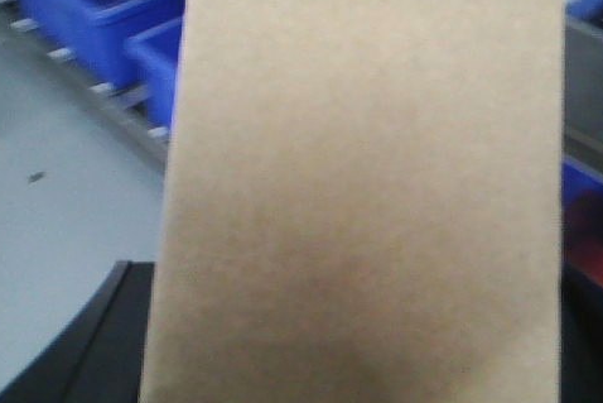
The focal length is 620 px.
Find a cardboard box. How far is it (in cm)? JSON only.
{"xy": [367, 100], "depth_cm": 8.5}
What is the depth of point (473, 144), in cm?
8.5
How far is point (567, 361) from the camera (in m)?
0.09
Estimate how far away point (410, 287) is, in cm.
8.2
